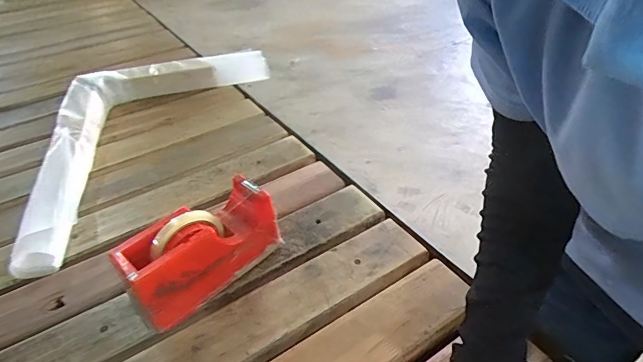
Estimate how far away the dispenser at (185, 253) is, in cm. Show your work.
Opposite edges: (128, 295), (273, 207)
Real size ≈ 22.2 cm
Size in pixels = sqrt((273 - 128)^2 + (295 - 207)^2) = 170 px
Focal length ≈ 420 px
Depth = focal length * real size / size in pixels = 420 * 22.2 / 170 = 54.8 cm
